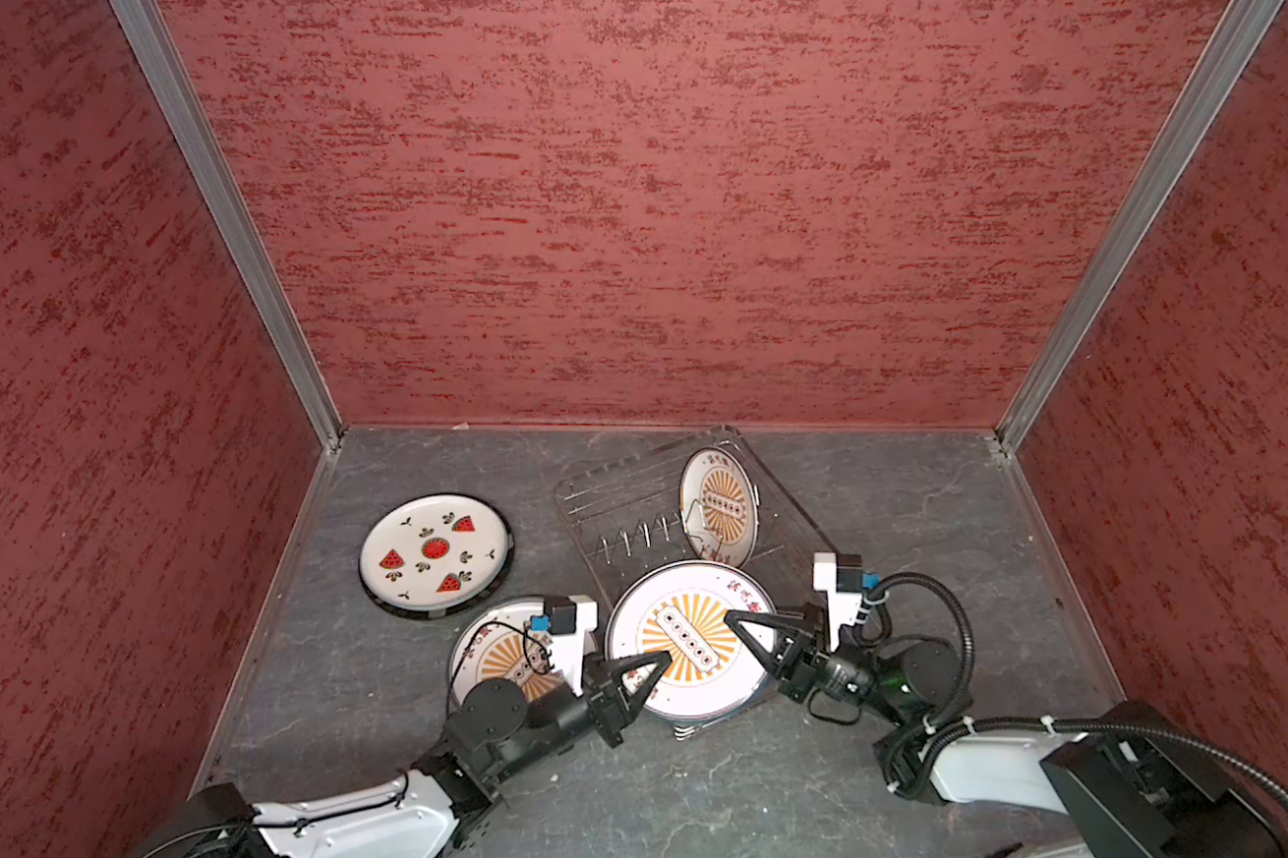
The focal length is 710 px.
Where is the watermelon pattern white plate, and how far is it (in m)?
(433, 553), 1.043 m
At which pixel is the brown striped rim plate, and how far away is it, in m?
(430, 555), 1.041 m
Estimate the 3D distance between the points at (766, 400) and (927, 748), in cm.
70.6
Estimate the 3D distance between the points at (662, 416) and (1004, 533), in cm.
58.8
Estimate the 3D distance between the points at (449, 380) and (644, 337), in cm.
34.2
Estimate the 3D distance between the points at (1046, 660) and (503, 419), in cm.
93.1
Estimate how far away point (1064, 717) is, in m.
0.93
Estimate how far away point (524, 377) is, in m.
1.20
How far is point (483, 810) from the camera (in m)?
0.64
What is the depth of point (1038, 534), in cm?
118.1
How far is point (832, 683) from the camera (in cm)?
71.1
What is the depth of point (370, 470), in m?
1.19
